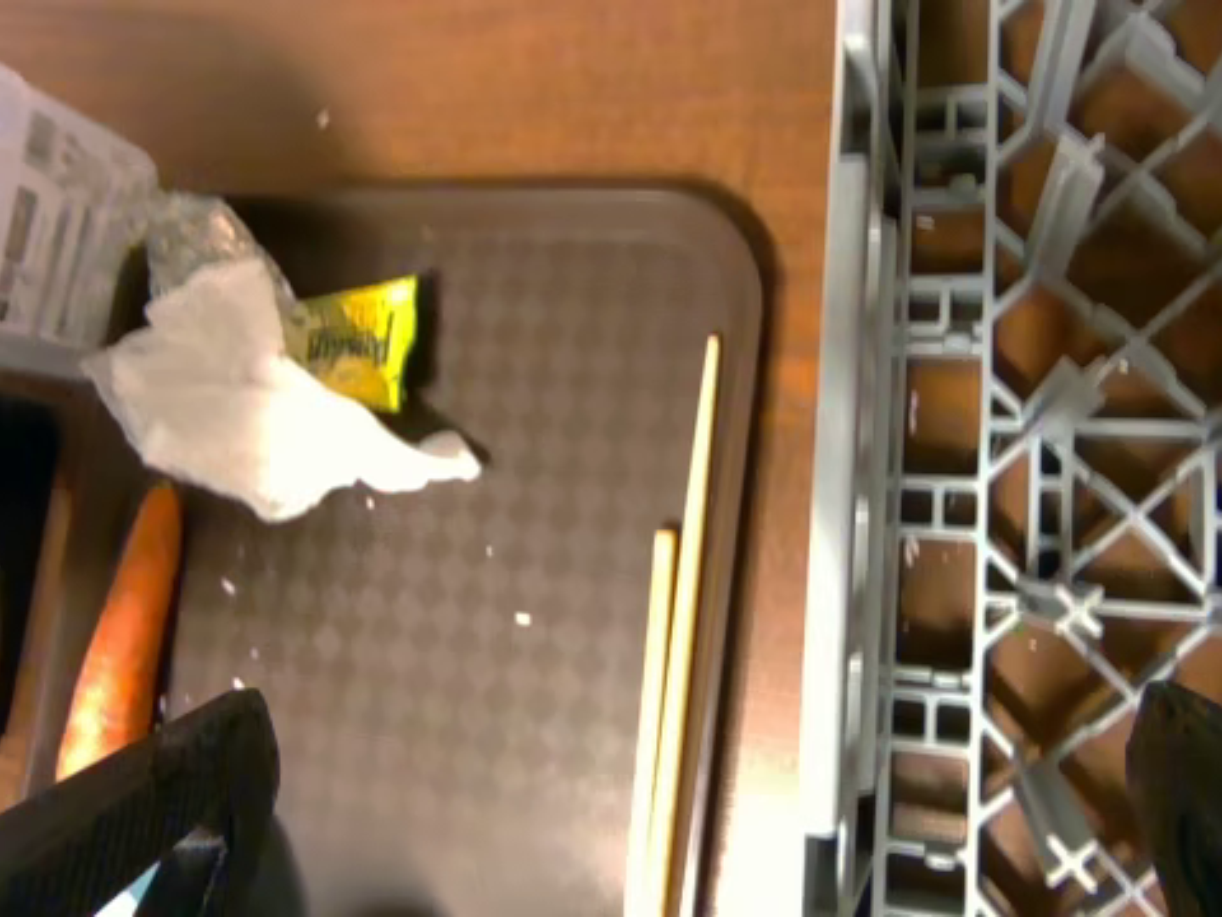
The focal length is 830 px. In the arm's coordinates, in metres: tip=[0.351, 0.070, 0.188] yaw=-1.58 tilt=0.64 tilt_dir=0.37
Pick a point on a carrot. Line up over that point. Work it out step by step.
Carrot: pixel (110, 717)
Spot straight below the gripper: (824, 675)
Gap right in the picture ≈ -0.301 m
Gap up in the picture ≈ -0.034 m
Picture right, in the arm's axes = (cos(yaw), sin(yaw)) = (cos(-1.58), sin(-1.58)) = (-0.009, -1.000)
Picture up, in the arm's axes = (-sin(yaw), cos(yaw)) = (1.000, -0.009)
Move = gap right · picture right + gap up · picture up = -0.301 · (-0.009, -1.000) + (-0.034) · (1.000, -0.009) = (-0.031, 0.301) m
Target = tip + move = (0.351, 0.070) + (-0.031, 0.301) = (0.320, 0.371) m
Distance to move = √((-0.031)² + 0.301²) = 0.303 m
Lined up to begin with (within 0.02 m)? 0.303 ≥ 0.02, so no
